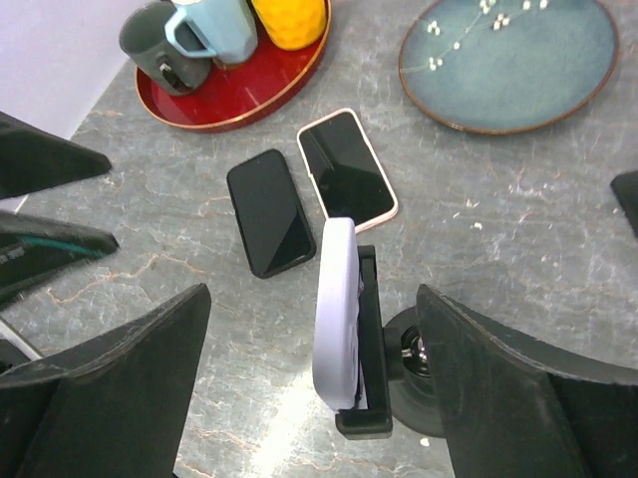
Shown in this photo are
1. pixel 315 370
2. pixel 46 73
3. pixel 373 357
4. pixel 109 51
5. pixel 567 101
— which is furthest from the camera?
pixel 109 51

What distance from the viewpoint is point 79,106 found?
0.63 meters

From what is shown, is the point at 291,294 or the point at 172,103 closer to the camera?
the point at 291,294

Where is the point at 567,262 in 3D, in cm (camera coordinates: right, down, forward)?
(22.3, 2.0, 34.5)

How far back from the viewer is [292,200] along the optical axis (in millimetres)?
436

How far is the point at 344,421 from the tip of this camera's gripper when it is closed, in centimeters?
6.3

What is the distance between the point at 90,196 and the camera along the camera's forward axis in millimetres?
545

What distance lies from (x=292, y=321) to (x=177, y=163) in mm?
273

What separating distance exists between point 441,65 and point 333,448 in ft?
1.38

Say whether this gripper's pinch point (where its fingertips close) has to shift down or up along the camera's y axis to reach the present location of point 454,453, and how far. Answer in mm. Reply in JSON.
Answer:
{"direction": "down", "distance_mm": 41}

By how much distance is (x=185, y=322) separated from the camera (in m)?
0.12

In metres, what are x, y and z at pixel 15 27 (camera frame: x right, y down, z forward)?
(-0.432, -0.304, 0.554)

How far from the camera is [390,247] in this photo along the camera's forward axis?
39.6 cm

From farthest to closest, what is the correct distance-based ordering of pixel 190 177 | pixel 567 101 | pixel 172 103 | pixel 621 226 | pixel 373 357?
pixel 172 103 > pixel 190 177 > pixel 567 101 > pixel 621 226 > pixel 373 357

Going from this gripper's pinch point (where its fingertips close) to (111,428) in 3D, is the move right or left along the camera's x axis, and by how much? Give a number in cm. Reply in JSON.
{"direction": "left", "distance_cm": 4.1}

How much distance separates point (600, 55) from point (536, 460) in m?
0.45

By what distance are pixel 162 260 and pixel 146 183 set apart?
122 mm

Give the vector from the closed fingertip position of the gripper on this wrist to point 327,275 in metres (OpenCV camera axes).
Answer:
(0.006, -0.007, 0.002)

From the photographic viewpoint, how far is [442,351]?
4.72 inches

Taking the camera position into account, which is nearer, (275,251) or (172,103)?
(275,251)

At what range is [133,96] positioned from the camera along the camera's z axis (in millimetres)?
597

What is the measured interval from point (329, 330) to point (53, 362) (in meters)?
0.08

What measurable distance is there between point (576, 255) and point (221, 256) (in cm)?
35.7

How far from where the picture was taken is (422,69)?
44.4 centimetres

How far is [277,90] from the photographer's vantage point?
0.51m

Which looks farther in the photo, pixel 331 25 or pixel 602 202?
pixel 331 25

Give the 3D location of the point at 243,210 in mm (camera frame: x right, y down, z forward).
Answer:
(-85, -34, 450)
